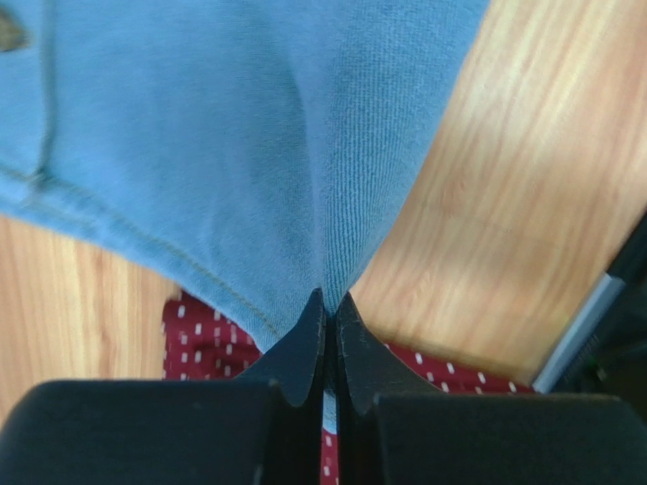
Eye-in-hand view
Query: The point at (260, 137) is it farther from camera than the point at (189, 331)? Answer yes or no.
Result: no
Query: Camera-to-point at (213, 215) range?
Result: approx. 21.2 centimetres
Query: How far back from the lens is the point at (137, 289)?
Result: approx. 24.6 centimetres
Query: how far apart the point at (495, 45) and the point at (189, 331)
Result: approx. 19.8 centimetres
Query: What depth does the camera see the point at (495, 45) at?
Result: approx. 16.7 centimetres
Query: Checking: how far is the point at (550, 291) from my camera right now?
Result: approx. 21.7 centimetres
